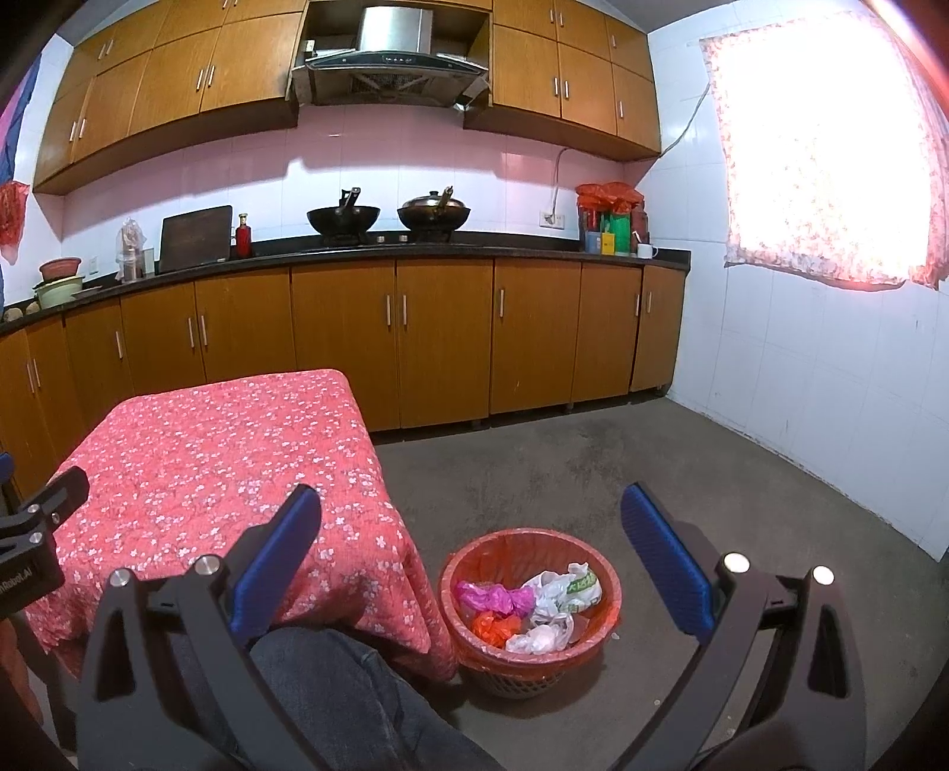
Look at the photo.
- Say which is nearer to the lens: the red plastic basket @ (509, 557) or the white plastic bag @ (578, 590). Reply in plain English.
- Should be the white plastic bag.
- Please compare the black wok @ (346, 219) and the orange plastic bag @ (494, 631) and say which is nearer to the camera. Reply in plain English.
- Going with the orange plastic bag.
